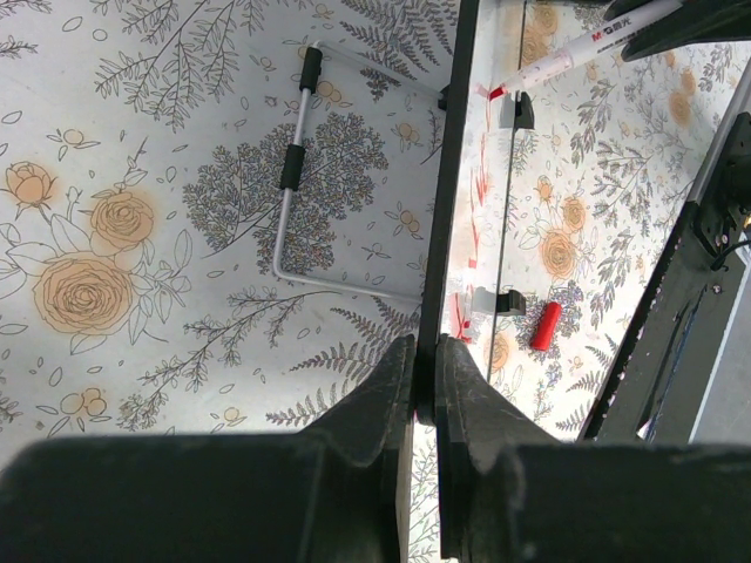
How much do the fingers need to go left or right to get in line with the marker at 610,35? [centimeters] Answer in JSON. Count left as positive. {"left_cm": -6.9}
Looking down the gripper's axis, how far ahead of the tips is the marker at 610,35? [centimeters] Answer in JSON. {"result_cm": 11.8}
